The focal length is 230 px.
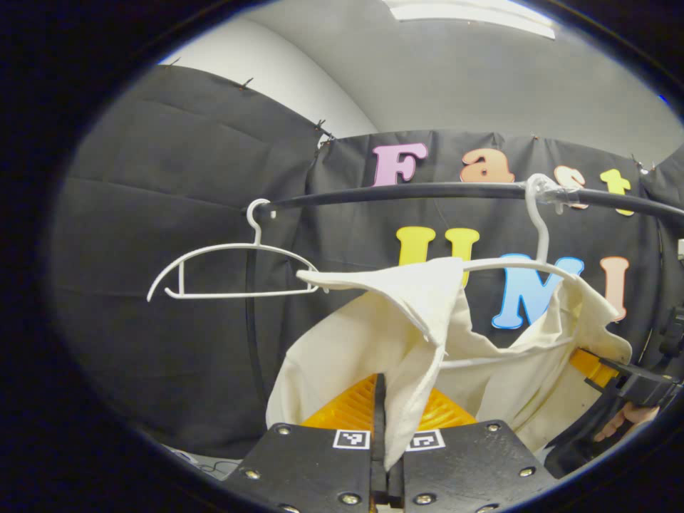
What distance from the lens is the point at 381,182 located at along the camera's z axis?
3.289 ft

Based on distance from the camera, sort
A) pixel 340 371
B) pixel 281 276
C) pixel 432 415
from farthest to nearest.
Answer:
pixel 281 276, pixel 340 371, pixel 432 415

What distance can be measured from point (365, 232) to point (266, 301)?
1.920 feet

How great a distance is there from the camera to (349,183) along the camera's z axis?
1.090 metres

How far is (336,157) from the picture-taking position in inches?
45.93

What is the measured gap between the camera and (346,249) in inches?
40.12

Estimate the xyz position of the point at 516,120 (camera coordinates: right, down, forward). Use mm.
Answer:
(1635, -1622, 1382)

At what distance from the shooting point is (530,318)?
1.774 ft

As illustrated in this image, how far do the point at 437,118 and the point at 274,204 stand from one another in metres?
2.549

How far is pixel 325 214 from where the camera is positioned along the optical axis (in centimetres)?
110.2

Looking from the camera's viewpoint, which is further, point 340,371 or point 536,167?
point 536,167

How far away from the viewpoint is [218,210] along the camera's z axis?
33.62 inches

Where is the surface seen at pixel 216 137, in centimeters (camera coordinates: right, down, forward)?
(-60.1, -59.2, 78.5)

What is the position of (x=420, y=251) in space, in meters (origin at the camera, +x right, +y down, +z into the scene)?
(0.302, -0.024, 0.847)

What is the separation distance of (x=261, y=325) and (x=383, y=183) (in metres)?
0.935

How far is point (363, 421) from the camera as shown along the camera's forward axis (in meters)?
0.087

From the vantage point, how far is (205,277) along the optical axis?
0.814 metres

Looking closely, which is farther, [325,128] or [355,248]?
[325,128]

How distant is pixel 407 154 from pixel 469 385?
1089 millimetres

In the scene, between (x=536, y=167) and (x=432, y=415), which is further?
(x=536, y=167)

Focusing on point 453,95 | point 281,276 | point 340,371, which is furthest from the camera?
point 453,95

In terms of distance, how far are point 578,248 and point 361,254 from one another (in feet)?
3.004

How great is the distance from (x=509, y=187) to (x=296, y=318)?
1024mm
